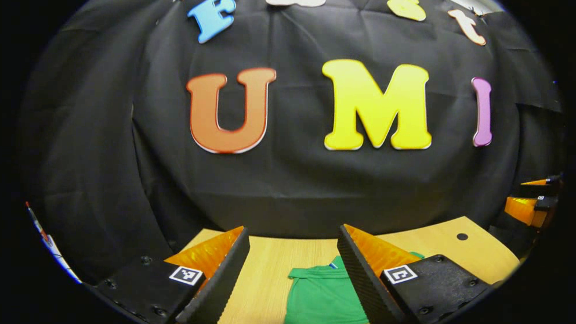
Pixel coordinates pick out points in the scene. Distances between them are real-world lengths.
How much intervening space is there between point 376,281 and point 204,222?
71.2 centimetres

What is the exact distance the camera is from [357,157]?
51.4cm

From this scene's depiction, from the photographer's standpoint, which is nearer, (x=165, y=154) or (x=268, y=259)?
(x=268, y=259)

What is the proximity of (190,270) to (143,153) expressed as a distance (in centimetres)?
68.1

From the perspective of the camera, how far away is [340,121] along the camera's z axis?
0.51m

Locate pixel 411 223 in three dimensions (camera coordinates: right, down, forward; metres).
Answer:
(0.450, 0.267, 0.538)

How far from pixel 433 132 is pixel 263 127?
0.55 m

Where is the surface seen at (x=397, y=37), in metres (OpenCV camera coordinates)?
(0.374, -0.487, 0.416)

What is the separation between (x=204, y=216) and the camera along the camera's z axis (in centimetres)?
62.9

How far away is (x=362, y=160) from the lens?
0.51 meters

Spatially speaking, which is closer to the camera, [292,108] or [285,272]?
[285,272]

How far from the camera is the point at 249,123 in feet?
1.80

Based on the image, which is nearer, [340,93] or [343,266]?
[343,266]

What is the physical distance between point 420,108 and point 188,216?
0.94 meters

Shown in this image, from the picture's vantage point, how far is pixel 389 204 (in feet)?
1.73

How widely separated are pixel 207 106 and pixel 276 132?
0.26m

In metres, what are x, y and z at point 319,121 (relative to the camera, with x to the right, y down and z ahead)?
(0.092, -0.134, 0.519)

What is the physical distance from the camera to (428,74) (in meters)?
0.42

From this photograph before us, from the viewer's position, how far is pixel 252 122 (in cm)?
54.6

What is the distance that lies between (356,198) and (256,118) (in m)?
0.41

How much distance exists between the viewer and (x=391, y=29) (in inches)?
16.21
